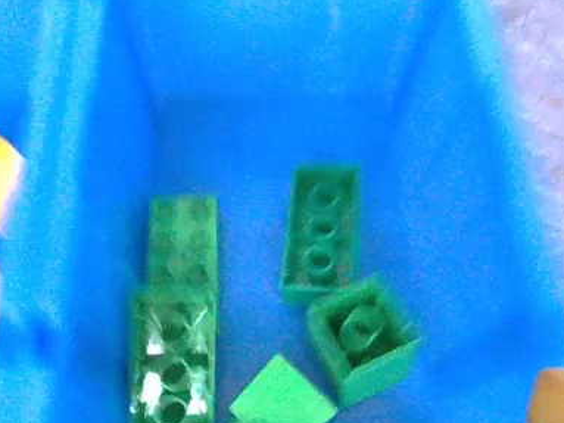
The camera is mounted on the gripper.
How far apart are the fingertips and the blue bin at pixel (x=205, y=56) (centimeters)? 22cm
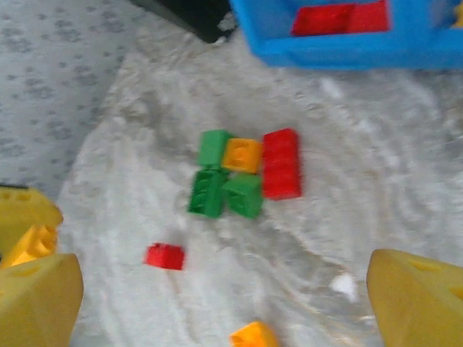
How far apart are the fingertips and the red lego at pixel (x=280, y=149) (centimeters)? 25cm
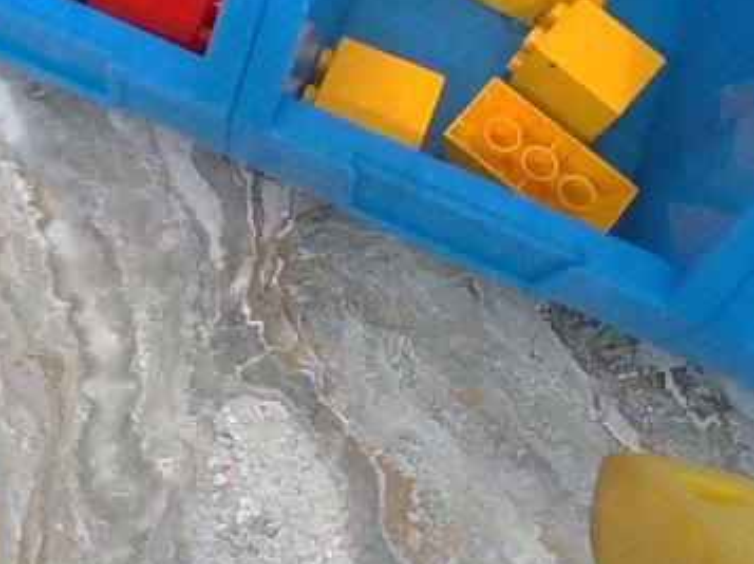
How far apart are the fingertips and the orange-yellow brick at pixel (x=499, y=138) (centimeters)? 22cm
